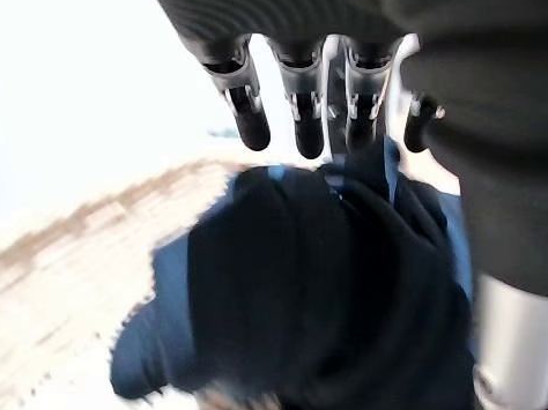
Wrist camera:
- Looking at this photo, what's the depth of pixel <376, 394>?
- Pixel <376, 394> sits about 12.7 centimeters away.
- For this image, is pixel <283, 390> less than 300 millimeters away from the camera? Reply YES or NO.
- YES
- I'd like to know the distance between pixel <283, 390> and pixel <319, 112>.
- Looks like 12.4 centimeters.
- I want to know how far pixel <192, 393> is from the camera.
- Estimated at 12.3 centimeters.
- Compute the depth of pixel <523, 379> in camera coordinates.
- Roughly 7.2 centimeters.
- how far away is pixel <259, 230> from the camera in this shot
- Looks like 12.9 centimeters.
